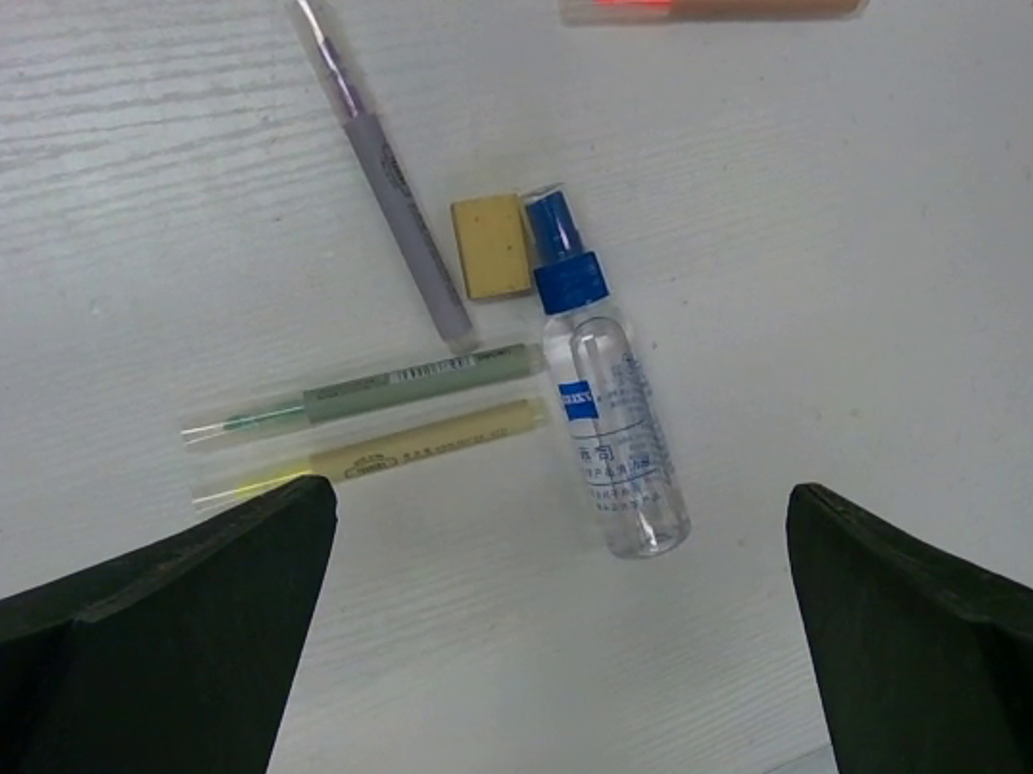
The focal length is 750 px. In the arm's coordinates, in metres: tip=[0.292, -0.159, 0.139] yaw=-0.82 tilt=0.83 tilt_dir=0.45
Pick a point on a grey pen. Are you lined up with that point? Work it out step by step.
Grey pen: pixel (315, 24)
Spot straight below the gripper: (465, 426)
Gap right in the image ≈ -0.046 m
Gap up in the image ≈ 0.130 m
Image right, in the arm's axes = (cos(yaw), sin(yaw)) = (cos(-0.82), sin(-0.82)) = (0.682, -0.731)
Image up, in the arm's axes = (-sin(yaw), cos(yaw)) = (0.731, 0.682)
Move = gap right · image right + gap up · image up = -0.046 · (0.682, -0.731) + 0.130 · (0.731, 0.682) = (0.064, 0.122) m
Target = tip + move = (0.292, -0.159) + (0.064, 0.122) = (0.356, -0.037) m
Length of the move = √(0.064² + 0.122²) = 0.138 m
Lined up (within 0.02 m)? 0.138 ≥ 0.02, so no
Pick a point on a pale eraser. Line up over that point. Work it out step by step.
Pale eraser: pixel (490, 235)
Spot straight below the gripper: (465, 426)
Gap right in the image ≈ 0.008 m
Gap up in the image ≈ 0.065 m
Image right, in the arm's axes = (cos(yaw), sin(yaw)) = (cos(-0.82), sin(-0.82)) = (0.682, -0.731)
Image up, in the arm's axes = (-sin(yaw), cos(yaw)) = (0.731, 0.682)
Move = gap right · image right + gap up · image up = 0.008 · (0.682, -0.731) + 0.065 · (0.731, 0.682) = (0.053, 0.038) m
Target = tip + move = (0.292, -0.159) + (0.053, 0.038) = (0.345, -0.121) m
Length of the move = √(0.053² + 0.038²) = 0.065 m
Lined up already (within 0.02 m)? 0.065 ≥ 0.02, so no
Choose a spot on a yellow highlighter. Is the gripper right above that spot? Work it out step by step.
Yellow highlighter: pixel (444, 436)
Spot straight below the gripper: (465, 426)
Gap right in the image ≈ -0.007 m
Gap up in the image ≈ -0.003 m
Image right, in the arm's axes = (cos(yaw), sin(yaw)) = (cos(-0.82), sin(-0.82)) = (0.682, -0.731)
Image up, in the arm's axes = (-sin(yaw), cos(yaw)) = (0.731, 0.682)
Move = gap right · image right + gap up · image up = -0.007 · (0.682, -0.731) + (-0.003) · (0.731, 0.682) = (-0.007, 0.003) m
Target = tip + move = (0.292, -0.159) + (-0.007, 0.003) = (0.285, -0.156) m
Length of the move = √((-0.007)² + 0.003²) = 0.008 m
Lined up (within 0.02 m)? 0.008 < 0.02, so yes
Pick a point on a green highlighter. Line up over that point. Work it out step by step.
Green highlighter: pixel (294, 411)
Spot straight below the gripper: (465, 426)
Gap right in the image ≈ -0.055 m
Gap up in the image ≈ 0.007 m
Image right, in the arm's axes = (cos(yaw), sin(yaw)) = (cos(-0.82), sin(-0.82)) = (0.682, -0.731)
Image up, in the arm's axes = (-sin(yaw), cos(yaw)) = (0.731, 0.682)
Move = gap right · image right + gap up · image up = -0.055 · (0.682, -0.731) + 0.007 · (0.731, 0.682) = (-0.032, 0.045) m
Target = tip + move = (0.292, -0.159) + (-0.032, 0.045) = (0.260, -0.114) m
Length of the move = √((-0.032)² + 0.045²) = 0.055 m
Lined up already (within 0.02 m)? 0.055 ≥ 0.02, so no
